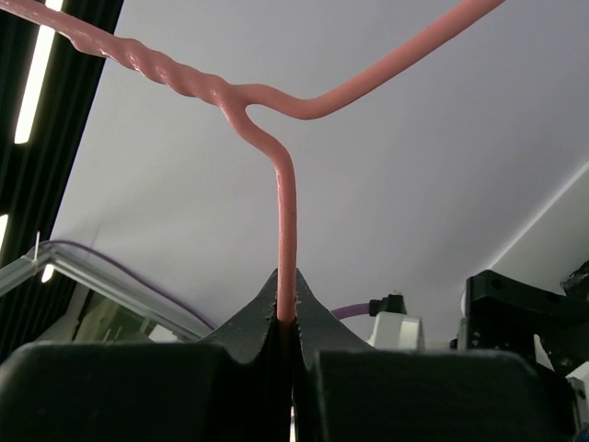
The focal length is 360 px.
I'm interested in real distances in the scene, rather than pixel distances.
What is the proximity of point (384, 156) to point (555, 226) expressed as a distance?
0.313m

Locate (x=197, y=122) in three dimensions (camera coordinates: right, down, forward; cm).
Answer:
(-16.6, -17.4, 61.5)

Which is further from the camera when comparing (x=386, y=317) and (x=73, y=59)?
(x=73, y=59)

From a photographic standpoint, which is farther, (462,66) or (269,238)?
(269,238)

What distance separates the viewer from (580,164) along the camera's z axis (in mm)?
574

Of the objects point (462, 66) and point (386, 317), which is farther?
point (462, 66)

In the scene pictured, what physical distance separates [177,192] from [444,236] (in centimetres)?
49.5

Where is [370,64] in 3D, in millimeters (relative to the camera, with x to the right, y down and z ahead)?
(117, -244, 551)

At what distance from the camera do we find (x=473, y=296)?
0.224 metres

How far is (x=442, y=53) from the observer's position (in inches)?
21.00

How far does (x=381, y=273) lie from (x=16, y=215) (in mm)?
2739

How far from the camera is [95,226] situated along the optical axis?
28.37 inches

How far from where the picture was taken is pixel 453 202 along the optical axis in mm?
621

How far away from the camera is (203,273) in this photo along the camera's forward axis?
73.4 centimetres

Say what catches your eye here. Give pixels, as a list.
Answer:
- pink wire hanger (285,203)

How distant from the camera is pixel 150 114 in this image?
61.9 cm

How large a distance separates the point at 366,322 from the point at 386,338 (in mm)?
573

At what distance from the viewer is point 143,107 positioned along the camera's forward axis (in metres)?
0.616
